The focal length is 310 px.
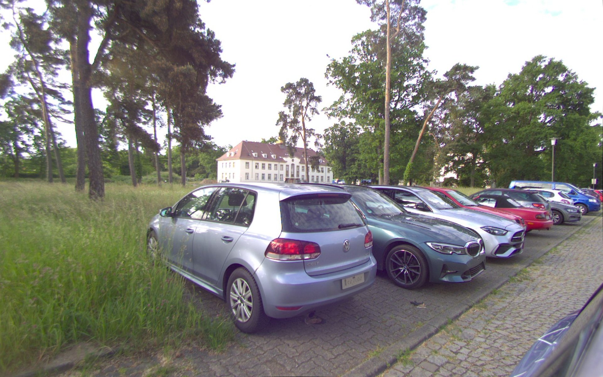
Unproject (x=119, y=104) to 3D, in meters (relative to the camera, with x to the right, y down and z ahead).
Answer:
(-5.98, -2.61, 10.46)

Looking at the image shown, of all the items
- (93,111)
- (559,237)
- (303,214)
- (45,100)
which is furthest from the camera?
(45,100)

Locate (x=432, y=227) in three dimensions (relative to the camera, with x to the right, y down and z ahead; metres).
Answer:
(2.05, 0.62, 4.71)

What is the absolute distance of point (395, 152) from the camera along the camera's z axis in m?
50.1

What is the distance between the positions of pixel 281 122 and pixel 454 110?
29872 millimetres

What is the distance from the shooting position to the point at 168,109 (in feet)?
32.5

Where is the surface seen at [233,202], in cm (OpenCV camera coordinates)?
(-77, 20, 372)

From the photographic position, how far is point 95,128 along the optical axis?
1079 cm

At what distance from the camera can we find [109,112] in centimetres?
941

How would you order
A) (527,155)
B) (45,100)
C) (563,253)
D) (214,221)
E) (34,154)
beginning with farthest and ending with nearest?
1. (34,154)
2. (527,155)
3. (45,100)
4. (563,253)
5. (214,221)

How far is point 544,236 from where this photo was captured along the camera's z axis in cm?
962

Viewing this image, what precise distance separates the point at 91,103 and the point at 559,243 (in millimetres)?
14850

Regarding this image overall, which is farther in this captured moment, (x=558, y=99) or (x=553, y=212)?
(x=558, y=99)

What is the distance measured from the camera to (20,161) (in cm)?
7820

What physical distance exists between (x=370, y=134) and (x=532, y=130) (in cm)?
3184

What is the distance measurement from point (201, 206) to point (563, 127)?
7537cm

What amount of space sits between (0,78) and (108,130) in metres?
4.56

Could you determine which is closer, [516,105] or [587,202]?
[587,202]

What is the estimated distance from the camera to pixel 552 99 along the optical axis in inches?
2253

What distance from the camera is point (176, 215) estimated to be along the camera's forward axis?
451 centimetres

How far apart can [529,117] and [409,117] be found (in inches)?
1534

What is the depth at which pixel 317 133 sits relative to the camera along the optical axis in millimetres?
61746
